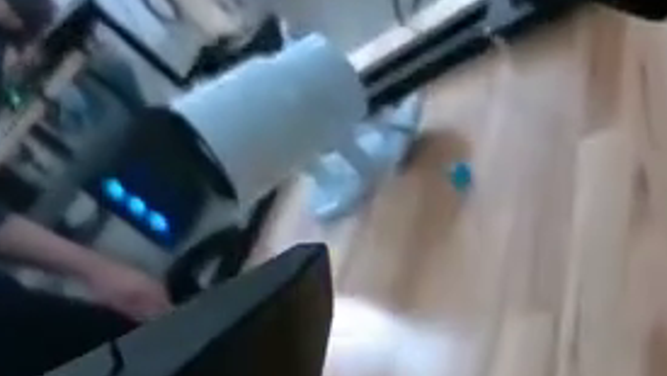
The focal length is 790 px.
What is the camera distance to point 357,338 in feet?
1.93

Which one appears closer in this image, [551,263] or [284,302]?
[284,302]

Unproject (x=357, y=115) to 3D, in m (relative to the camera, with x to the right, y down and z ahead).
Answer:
(0.024, -0.067, 0.734)

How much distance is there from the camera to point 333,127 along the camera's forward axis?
0.71 m

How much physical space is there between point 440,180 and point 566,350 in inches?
10.13

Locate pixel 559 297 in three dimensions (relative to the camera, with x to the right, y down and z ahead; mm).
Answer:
(133, 65, 453)

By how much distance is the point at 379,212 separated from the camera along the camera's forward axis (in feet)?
2.29

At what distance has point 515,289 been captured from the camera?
0.49 metres

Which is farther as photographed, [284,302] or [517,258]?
[517,258]

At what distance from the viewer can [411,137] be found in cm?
73.6

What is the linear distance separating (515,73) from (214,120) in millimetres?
259

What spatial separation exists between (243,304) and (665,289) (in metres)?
0.35

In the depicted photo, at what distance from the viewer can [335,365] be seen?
1.915ft

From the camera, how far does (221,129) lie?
675 millimetres

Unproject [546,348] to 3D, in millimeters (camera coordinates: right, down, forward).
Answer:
(120, 91, 434)

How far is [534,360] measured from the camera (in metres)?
0.43

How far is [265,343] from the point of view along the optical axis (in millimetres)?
90

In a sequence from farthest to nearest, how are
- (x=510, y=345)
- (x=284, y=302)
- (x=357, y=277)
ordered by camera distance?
1. (x=357, y=277)
2. (x=510, y=345)
3. (x=284, y=302)

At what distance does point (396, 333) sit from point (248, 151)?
214 millimetres

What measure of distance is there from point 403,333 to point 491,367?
0.10 metres

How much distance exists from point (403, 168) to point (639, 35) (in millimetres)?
245

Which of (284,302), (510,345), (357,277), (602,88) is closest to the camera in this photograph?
(284,302)

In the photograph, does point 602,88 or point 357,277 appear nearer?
point 602,88
